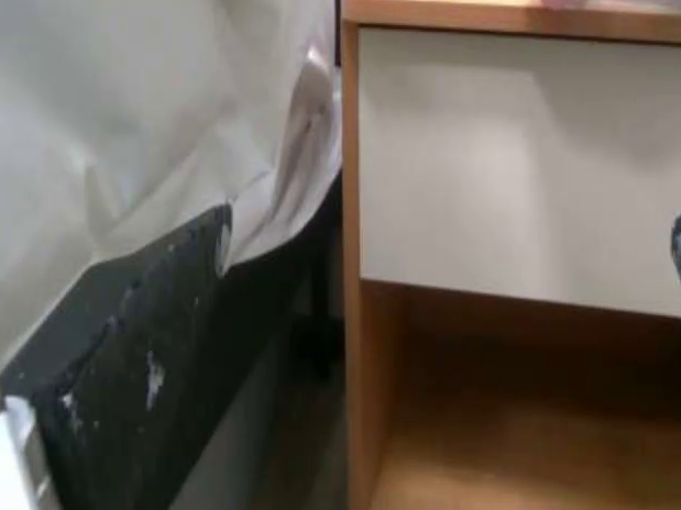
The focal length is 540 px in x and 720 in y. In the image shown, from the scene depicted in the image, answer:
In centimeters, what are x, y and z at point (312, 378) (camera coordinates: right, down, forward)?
(-3.8, 13.8, 82.5)

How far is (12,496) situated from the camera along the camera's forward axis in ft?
0.216

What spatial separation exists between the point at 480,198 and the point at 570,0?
4.60 inches

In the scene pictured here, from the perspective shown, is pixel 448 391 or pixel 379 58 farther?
pixel 448 391

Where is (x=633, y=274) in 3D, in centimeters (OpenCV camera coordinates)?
(20.3, 1.0, 35.0)

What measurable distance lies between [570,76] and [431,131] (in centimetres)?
9.5

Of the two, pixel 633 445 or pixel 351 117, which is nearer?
pixel 351 117

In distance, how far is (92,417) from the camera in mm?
81

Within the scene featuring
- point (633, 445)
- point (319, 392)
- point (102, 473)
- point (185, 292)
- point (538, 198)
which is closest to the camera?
point (102, 473)

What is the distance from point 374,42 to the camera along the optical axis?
14.01 inches

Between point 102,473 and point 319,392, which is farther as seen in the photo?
point 319,392

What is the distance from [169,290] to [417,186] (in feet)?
0.960

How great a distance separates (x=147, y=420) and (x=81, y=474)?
0.016m

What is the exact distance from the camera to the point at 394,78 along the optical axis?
360 mm

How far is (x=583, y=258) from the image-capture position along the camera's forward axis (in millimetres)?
356

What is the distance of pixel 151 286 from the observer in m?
0.095

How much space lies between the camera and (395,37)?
13.75 inches

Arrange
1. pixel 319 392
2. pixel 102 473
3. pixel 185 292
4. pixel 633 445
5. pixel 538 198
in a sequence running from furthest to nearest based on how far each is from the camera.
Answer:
pixel 319 392
pixel 633 445
pixel 538 198
pixel 185 292
pixel 102 473

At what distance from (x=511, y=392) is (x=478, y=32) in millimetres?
438

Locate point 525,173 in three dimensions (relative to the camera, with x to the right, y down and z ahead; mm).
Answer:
(126, -42, 350)

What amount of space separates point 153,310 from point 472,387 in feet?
2.081

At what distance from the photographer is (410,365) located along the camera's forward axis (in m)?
0.726

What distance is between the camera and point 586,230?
1.147 feet
